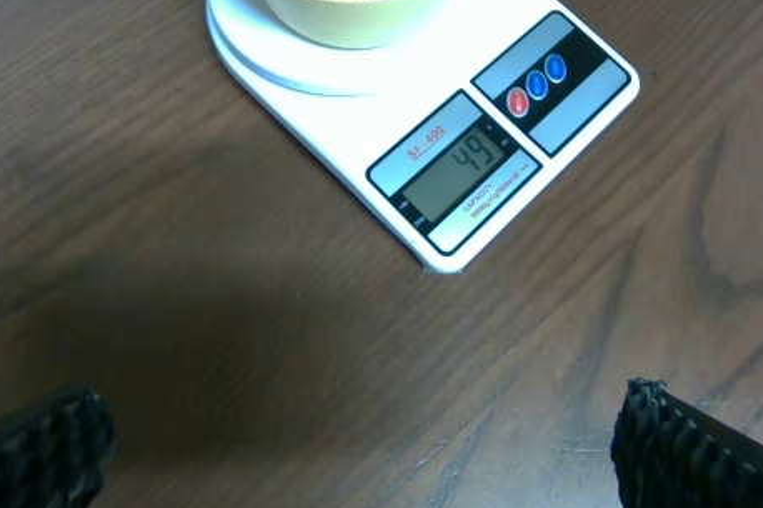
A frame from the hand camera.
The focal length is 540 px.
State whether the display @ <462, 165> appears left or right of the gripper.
The answer is right.
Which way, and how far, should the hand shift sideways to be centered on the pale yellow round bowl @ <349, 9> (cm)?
Should be 0.7 cm left.
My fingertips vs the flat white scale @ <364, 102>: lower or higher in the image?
In the image, the fingertips appear lower than the flat white scale @ <364, 102>.
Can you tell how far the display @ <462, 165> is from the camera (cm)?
The display @ <462, 165> sits about 25.3 cm away.
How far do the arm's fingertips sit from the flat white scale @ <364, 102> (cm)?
18.9 cm from the fingertips.
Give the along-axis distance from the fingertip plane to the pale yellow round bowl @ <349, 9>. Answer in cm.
15.7 cm ahead.
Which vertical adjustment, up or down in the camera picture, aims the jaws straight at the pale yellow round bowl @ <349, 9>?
Shift up.
